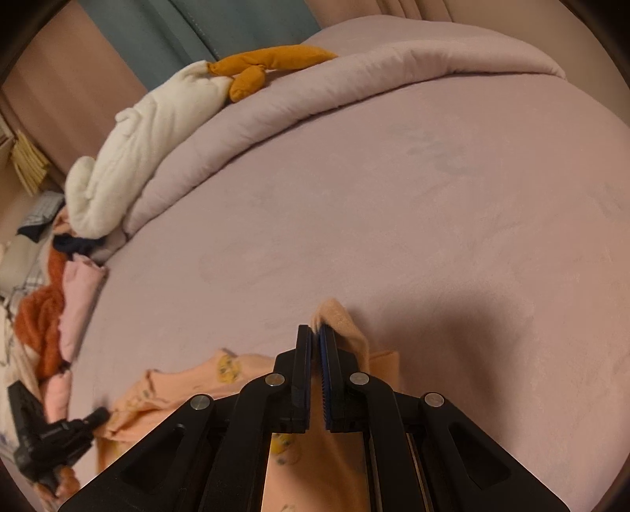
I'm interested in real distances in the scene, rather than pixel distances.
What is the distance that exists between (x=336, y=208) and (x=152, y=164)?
0.449 m

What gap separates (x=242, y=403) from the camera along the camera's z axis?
0.065 m

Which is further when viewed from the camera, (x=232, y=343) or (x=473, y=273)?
(x=232, y=343)

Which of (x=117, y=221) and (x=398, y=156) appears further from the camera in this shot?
(x=117, y=221)

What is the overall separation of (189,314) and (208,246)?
9.0 cm

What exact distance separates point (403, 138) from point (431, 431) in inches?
10.72

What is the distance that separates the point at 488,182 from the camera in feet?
0.528

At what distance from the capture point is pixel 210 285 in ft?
0.783

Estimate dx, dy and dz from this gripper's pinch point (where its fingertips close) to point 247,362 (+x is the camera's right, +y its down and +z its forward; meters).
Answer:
(-0.048, 0.026, 0.027)

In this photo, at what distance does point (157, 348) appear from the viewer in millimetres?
227

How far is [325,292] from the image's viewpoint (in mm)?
177

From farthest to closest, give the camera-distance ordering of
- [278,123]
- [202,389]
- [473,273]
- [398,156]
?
[278,123]
[398,156]
[202,389]
[473,273]

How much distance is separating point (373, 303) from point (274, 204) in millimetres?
165

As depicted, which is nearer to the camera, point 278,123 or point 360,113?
point 360,113

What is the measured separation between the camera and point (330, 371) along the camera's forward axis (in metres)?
0.083

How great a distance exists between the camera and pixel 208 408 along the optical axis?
62 millimetres

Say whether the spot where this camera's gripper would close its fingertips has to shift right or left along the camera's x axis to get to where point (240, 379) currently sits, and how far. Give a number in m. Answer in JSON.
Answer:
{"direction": "left", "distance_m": 0.053}

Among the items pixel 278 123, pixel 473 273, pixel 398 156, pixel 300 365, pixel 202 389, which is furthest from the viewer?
pixel 278 123

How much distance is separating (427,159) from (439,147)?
0.026 m

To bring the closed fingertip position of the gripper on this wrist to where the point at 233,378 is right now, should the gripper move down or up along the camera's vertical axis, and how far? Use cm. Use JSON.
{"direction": "down", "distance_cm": 4.0}

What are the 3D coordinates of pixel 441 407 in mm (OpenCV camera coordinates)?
(40, 43, 61)

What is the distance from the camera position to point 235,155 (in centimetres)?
39.1

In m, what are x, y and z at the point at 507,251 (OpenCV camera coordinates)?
(0.132, -0.013, 0.129)

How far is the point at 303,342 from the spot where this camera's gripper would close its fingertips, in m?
0.027

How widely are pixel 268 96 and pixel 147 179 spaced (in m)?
0.315

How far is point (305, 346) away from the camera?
0.100 meters

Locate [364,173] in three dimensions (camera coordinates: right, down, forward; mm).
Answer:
(49, -97, 228)
